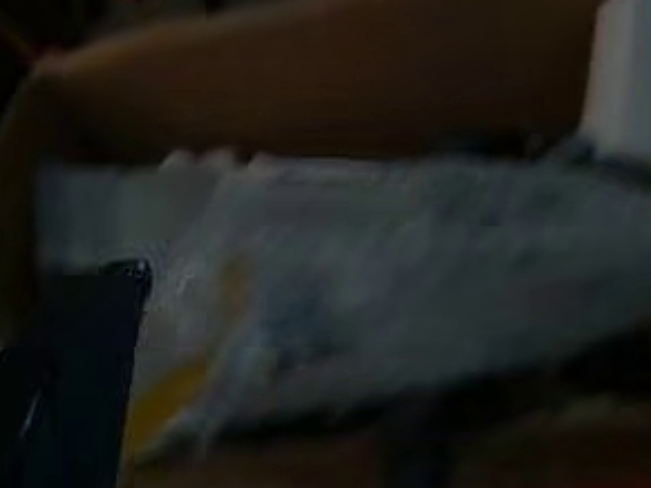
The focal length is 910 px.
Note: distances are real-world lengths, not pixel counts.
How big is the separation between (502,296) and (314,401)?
0.082m

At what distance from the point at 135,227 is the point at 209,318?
0.243 m

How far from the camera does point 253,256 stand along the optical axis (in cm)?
36.9

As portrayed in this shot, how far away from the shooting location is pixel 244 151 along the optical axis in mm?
633

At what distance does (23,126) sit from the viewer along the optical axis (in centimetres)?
58.4

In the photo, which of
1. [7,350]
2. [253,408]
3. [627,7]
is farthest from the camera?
[627,7]

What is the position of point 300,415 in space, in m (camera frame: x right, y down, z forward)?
(-0.009, 0.064, 0.358)

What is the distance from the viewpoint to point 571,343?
13.99 inches

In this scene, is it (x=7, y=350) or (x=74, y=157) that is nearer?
(x=7, y=350)

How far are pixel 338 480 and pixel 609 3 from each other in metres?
0.325

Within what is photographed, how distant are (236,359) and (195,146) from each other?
0.311 meters

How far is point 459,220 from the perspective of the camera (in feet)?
1.201

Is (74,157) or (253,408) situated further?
(74,157)

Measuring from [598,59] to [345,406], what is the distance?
0.288 m

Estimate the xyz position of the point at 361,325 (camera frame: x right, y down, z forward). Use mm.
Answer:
(14, 30, 350)

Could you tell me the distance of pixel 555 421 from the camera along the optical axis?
34.8 cm

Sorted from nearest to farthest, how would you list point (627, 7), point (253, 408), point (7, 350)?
point (7, 350), point (253, 408), point (627, 7)

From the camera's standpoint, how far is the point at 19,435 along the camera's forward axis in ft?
0.253

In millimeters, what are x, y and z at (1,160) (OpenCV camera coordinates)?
(-198, -52, 563)

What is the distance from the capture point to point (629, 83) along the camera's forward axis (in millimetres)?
501

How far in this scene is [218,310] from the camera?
0.362 metres

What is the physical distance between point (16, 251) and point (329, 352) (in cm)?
27.5

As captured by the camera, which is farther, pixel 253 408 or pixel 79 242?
pixel 79 242
